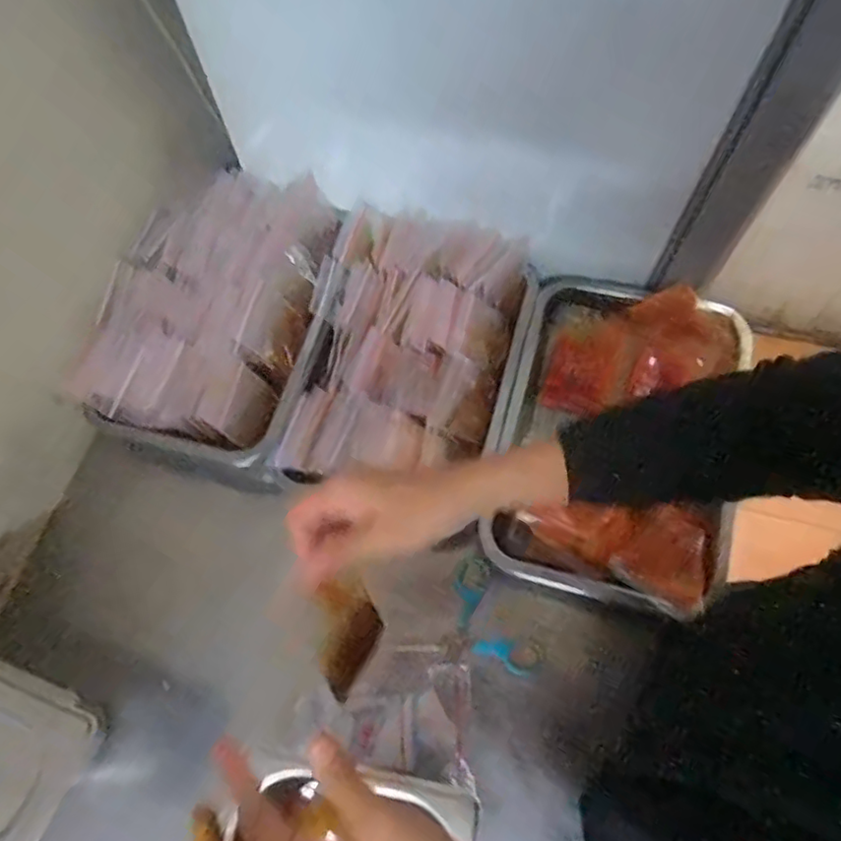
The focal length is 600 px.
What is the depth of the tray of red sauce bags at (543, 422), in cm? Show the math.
Edge pixels: (643, 289), (585, 598)
Physical size: about 29.8 cm
Size in pixels = sqrt((643 - 585)^2 + (598 - 289)^2) = 314 px
Depth = focal length * physical size / size in pixels = 600 * 29.8 / 314 = 56.9 cm
